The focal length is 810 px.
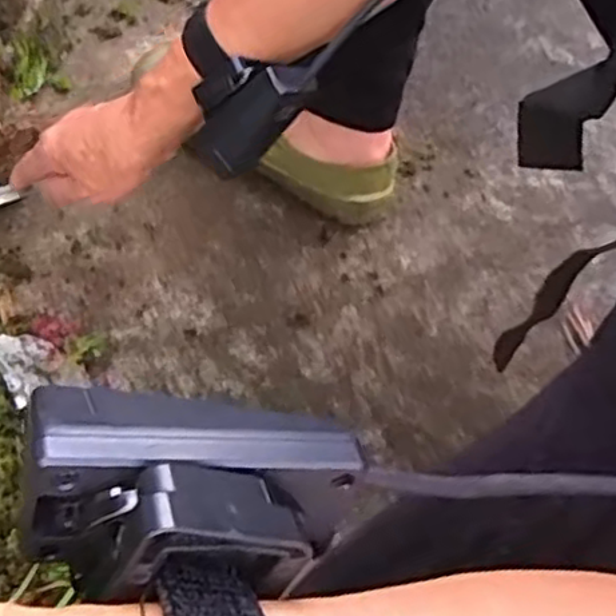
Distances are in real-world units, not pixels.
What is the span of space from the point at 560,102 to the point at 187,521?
1.132 feet

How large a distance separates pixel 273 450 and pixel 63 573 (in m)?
0.29

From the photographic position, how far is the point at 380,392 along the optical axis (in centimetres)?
60.4

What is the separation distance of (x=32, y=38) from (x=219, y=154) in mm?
319

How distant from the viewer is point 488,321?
65.4 cm

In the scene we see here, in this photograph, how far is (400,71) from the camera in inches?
24.07

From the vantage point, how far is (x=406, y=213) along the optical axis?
70.1 centimetres

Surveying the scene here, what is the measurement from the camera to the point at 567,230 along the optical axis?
0.73 metres

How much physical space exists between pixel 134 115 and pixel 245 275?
0.639ft

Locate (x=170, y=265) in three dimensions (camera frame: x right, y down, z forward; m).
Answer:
(-0.108, -0.034, 0.622)

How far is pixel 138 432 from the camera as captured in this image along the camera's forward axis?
0.16 metres

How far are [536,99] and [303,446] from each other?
0.32 m

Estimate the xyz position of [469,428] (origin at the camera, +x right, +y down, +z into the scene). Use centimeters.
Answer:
(10.6, 8.1, 60.4)

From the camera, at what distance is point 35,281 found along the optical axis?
0.58 m

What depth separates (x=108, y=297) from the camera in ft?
1.94

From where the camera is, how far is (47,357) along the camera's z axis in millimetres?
507

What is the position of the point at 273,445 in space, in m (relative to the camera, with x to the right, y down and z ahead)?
(-0.008, 0.028, 0.173)
